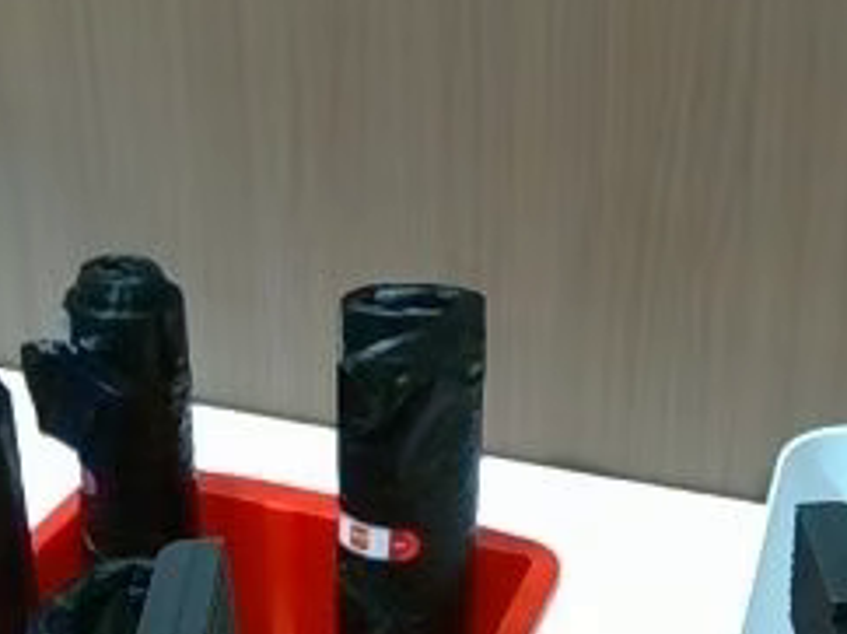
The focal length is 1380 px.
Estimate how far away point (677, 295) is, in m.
0.602
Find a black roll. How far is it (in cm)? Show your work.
Pixel: (411, 341)
Opposite edges: (341, 536), (471, 538)
Apparent size = √((471 - 341)² + (538 - 536)²) = 130 px
Actual size ≈ 4.1 cm
Depth = focal length × actual size / apparent size = 1380 × 4.1 / 130 = 43.5 cm
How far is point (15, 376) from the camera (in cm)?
71.8
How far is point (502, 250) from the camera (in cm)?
62.1
